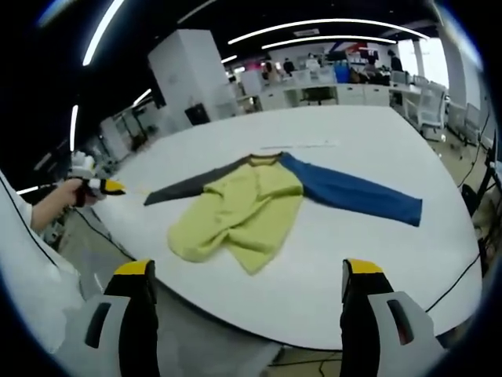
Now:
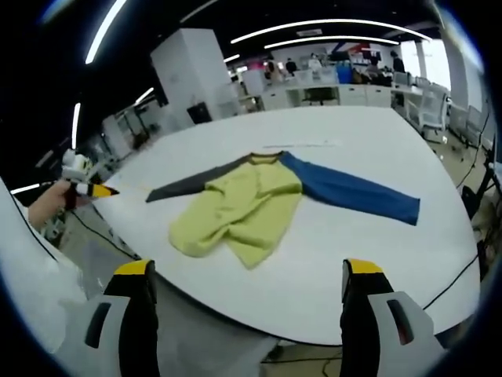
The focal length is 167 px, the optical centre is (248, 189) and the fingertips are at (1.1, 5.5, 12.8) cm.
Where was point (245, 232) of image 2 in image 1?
[246, 237]
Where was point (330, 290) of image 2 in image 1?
[330, 291]
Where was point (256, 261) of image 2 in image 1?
[257, 266]
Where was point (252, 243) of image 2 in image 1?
[253, 247]
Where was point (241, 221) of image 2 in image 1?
[242, 225]
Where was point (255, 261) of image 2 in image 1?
[257, 266]
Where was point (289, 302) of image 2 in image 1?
[292, 307]
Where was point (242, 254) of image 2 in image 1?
[243, 259]
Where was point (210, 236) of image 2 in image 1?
[210, 241]
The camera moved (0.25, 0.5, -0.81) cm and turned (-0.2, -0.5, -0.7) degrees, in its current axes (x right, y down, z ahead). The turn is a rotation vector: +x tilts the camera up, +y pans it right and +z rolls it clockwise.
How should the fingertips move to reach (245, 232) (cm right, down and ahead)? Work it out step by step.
Same point in image 1: (246, 237)
Lens distortion: small
Without the rotation = (246, 237) rotated by (0.2, 0.5, 0.7) degrees = (247, 236)
Shift in y = 236 - 232 = 4 px, too small to triangulate
Estimated depth ~ 33.6 cm
Right of the camera ~ -0.5 cm
Down from the camera ~ 9.1 cm
Offset = (right, down, depth) - fingertips = (-0.5, 9.1, 33.6) - (1.1, 5.5, 12.8) = (-1.6, 3.6, 20.8) cm
If I closed now, would that point be between the fingertips? no
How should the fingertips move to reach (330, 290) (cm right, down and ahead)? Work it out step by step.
Same point in image 1: (330, 291)
Lens distortion: too large to triangulate
Estimated depth ~ 20.4 cm
Right of the camera ~ 13.1 cm
Down from the camera ~ 16.0 cm
Offset = (right, down, depth) - fingertips = (13.1, 16.0, 20.4) - (1.1, 5.5, 12.8) = (12.0, 10.5, 7.6) cm
If I closed now, would that point be between the fingertips? no
